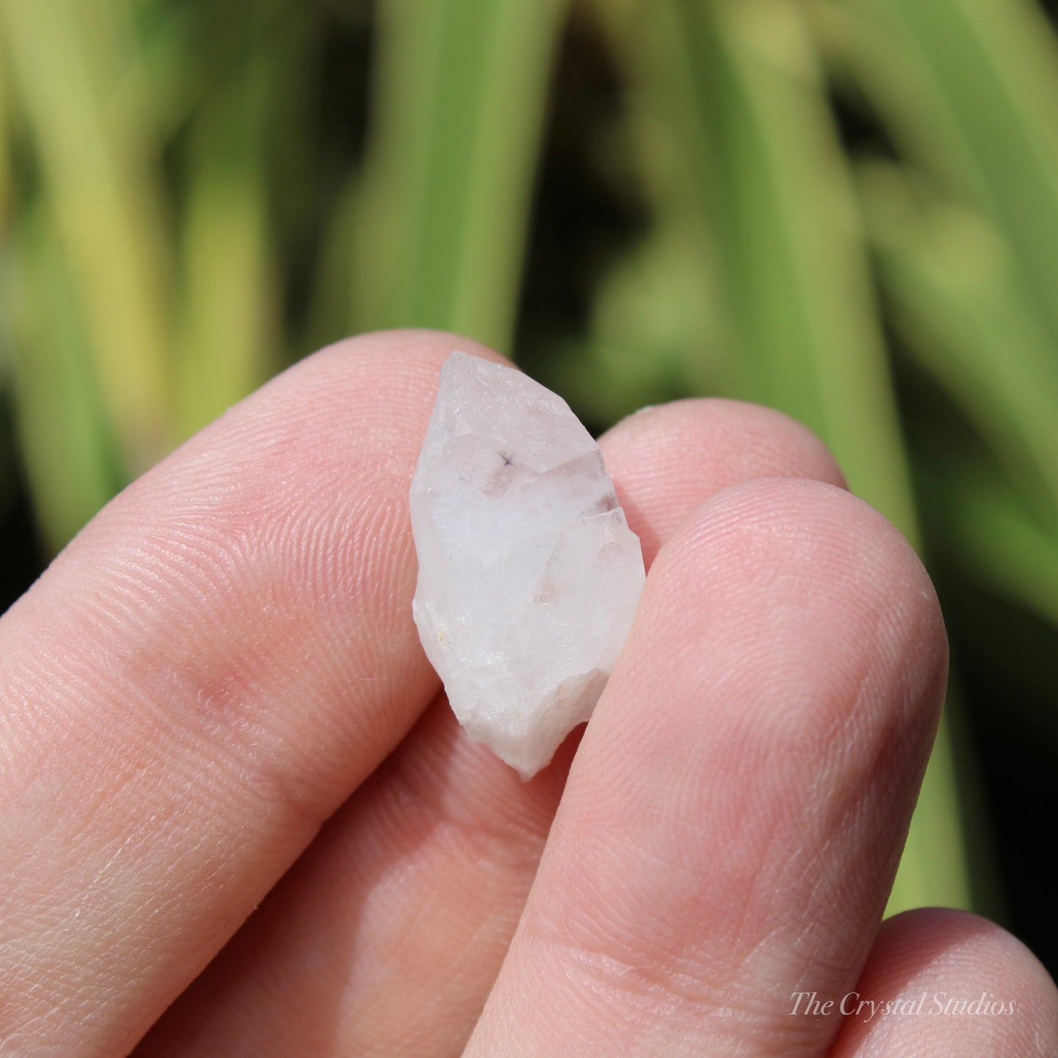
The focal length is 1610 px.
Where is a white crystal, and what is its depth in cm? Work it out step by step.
Location: (518, 562)
Opposite edges: (496, 365), (541, 765)
Apparent span = sqrt((541 - 496)^2 + (765 - 365)^2) = 403 px
Actual span: about 1.9 cm
Depth = focal length * actual span / apparent span = 1610 * 1.9 / 403 = 7.6 cm
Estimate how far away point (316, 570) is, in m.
0.077
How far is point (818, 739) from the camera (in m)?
0.067
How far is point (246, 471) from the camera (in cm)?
7.9
